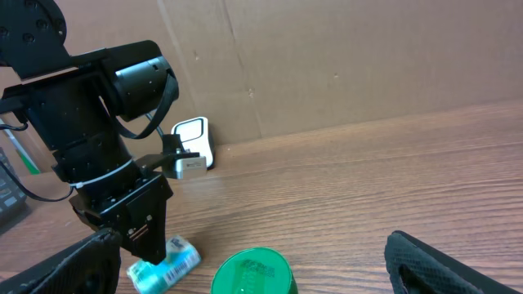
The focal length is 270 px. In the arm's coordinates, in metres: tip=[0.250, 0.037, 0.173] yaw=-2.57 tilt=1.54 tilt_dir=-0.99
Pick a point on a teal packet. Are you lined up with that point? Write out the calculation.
Teal packet: pixel (153, 278)
Spot straight below the gripper: below the image
Offset right in the image ≈ -0.163 m
Offset up in the image ≈ 0.127 m
Image right, in the arm's axes = (cos(yaw), sin(yaw)) = (cos(-2.57), sin(-2.57)) = (-0.841, -0.541)
Image up, in the arm's axes = (-sin(yaw), cos(yaw)) = (0.541, -0.841)
Move = offset right × image right + offset up × image up = -0.163 × (-0.841, -0.541) + 0.127 × (0.541, -0.841) = (0.206, -0.019) m
Target = tip + move = (0.250, 0.037) + (0.206, -0.019) = (0.456, 0.018) m
Distance to move = √(0.206² + (-0.019)²) = 0.207 m
Lined up (within 0.02 m)? 0.207 ≥ 0.02, so no
